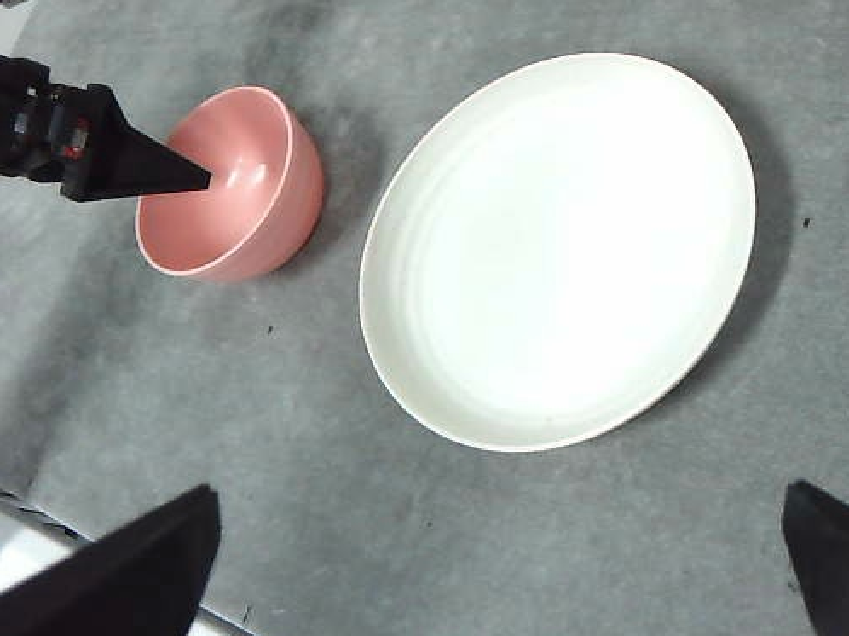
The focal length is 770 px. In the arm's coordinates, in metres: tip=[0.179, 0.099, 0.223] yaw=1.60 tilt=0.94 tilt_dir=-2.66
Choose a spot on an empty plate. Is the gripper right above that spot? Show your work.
Empty plate: at (556, 249)
Where the gripper would land: (782, 615)
Offset right in the picture: about -0.078 m
Offset up in the picture: about 0.166 m
Picture right, in the arm's axes = (cos(yaw), sin(yaw)) = (cos(1.60), sin(1.60)) = (-0.029, 1.000)
Picture up, in the arm's axes = (-sin(yaw), cos(yaw)) = (-1.000, -0.029)
Move = offset right * picture right + offset up * picture up = -0.078 * (-0.029, 1.000) + 0.166 * (-1.000, -0.029) = (-0.164, -0.083) m
Goal = tip + move = (0.179, 0.099) + (-0.164, -0.083) = (0.015, 0.016) m
Length of the move = sqrt((-0.164)^2 + (-0.083)^2) = 0.184 m
Lined up (within 0.02 m)? 0.184 >= 0.02, so no
